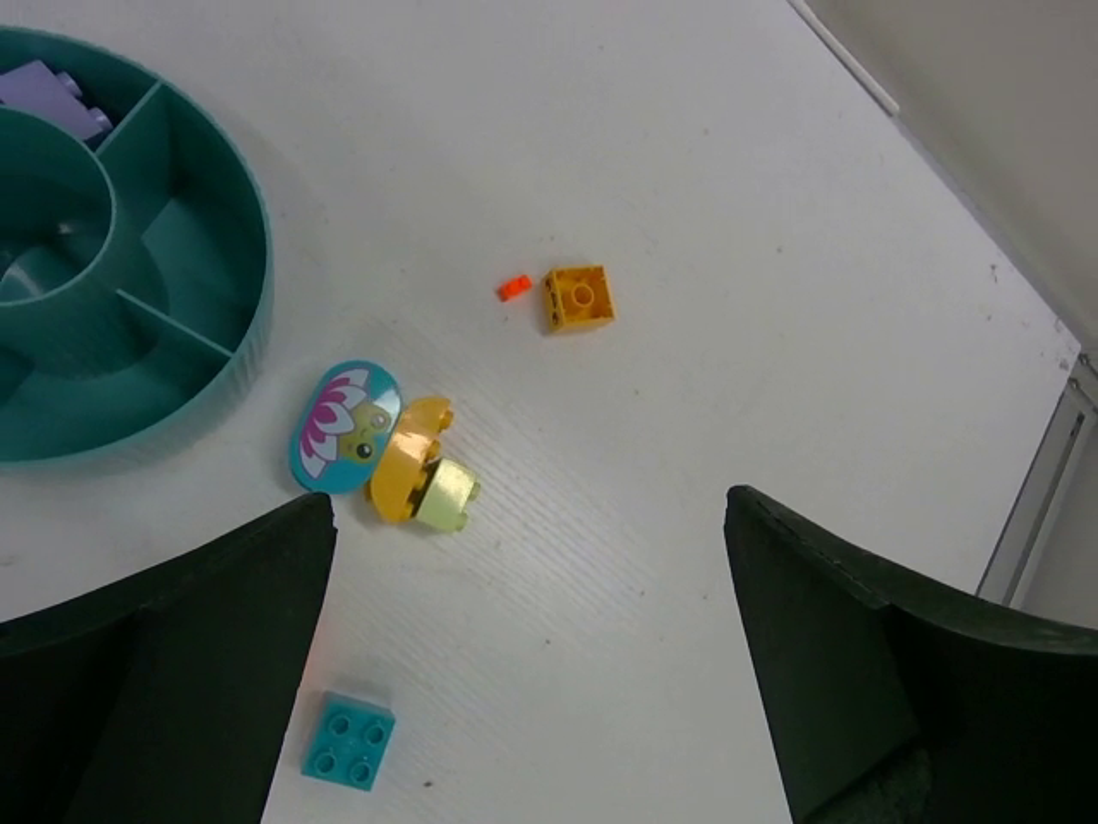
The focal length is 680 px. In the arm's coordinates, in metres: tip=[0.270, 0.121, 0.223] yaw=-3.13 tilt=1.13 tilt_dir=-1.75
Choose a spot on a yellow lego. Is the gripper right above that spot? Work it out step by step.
Yellow lego: pixel (577, 292)
Spot straight below the gripper: (393, 541)
Gap right in the image ≈ 0.092 m
Gap up in the image ≈ 0.134 m
Image right, in the arm's axes = (cos(yaw), sin(yaw)) = (cos(-3.13), sin(-3.13)) = (-1.000, -0.012)
Image up, in the arm's axes = (-sin(yaw), cos(yaw)) = (0.012, -1.000)
Move = gap right · image right + gap up · image up = 0.092 · (-1.000, -0.012) + 0.134 · (0.012, -1.000) = (-0.090, -0.135) m
Goal = tip + move = (0.270, 0.121) + (-0.090, -0.135) = (0.180, -0.014) m
Length of the move = √((-0.090)² + (-0.135)²) = 0.162 m
Lined up (within 0.02 m)? 0.162 ≥ 0.02, so no
